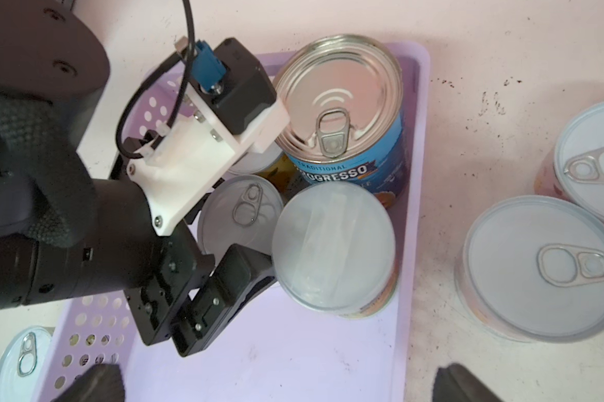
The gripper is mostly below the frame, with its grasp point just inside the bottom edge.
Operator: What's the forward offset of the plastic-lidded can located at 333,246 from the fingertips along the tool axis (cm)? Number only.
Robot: 11.2
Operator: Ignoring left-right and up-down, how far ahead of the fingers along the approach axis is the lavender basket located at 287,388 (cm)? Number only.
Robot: 11.6
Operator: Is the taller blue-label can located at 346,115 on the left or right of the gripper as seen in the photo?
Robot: right
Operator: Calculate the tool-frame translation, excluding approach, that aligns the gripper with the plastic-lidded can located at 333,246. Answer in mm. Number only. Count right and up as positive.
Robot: (29, -36)
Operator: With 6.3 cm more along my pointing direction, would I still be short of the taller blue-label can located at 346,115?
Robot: Yep
